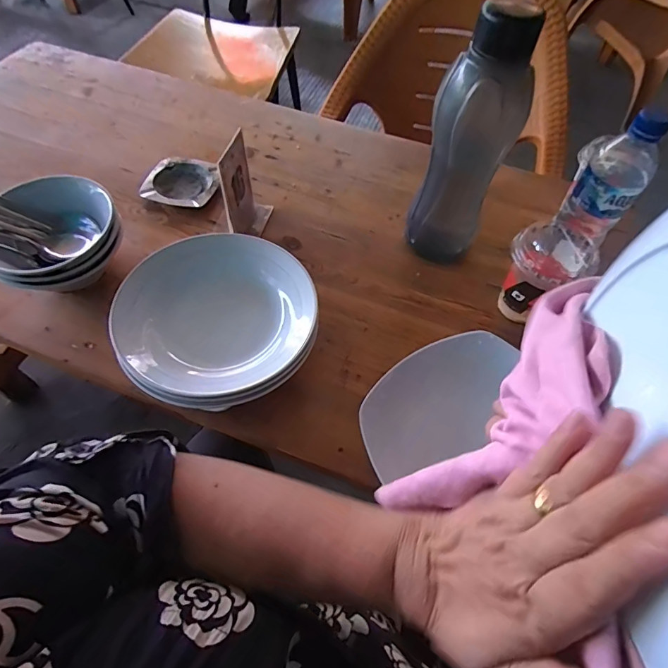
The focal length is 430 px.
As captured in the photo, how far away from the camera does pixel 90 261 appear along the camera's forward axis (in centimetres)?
50.3

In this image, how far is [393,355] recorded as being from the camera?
1.757 feet

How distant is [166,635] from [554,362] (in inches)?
9.99

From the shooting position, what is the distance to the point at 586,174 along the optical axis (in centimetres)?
49.0

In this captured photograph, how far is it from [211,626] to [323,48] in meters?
2.385

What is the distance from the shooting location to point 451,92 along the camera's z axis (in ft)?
1.514

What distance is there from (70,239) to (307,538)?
0.468 m

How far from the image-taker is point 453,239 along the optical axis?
574 millimetres

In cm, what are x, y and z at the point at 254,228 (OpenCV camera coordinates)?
(-11.6, -15.2, 62.9)

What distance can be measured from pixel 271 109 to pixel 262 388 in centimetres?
59.3

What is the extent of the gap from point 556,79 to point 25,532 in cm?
116.6

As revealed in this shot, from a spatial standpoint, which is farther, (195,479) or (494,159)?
(494,159)

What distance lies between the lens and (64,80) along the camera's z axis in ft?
2.624

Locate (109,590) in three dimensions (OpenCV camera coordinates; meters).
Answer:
(-0.123, 0.142, 0.231)

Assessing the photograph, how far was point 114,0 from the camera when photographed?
2126mm

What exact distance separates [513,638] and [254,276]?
0.416m

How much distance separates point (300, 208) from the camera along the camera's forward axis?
26.19 inches

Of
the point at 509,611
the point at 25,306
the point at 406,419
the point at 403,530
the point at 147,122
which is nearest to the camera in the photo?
the point at 509,611

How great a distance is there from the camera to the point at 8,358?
100.1 centimetres

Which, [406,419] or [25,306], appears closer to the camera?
[406,419]

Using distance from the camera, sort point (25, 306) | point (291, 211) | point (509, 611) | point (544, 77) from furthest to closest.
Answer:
point (544, 77), point (291, 211), point (25, 306), point (509, 611)

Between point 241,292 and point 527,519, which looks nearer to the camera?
point 527,519

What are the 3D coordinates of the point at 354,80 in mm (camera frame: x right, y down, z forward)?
(49, -602, 1041)
